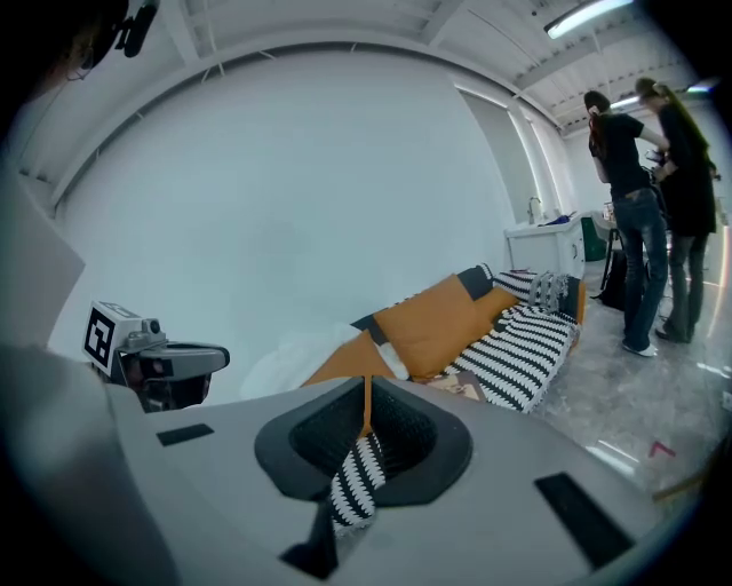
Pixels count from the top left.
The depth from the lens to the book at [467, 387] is 53.5 cm.
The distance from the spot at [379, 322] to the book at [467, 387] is 47.0 cm.
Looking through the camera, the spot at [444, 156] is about 98.7 cm away.
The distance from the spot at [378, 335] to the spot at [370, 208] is 67.1 cm.
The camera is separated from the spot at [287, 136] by 72.1 cm.
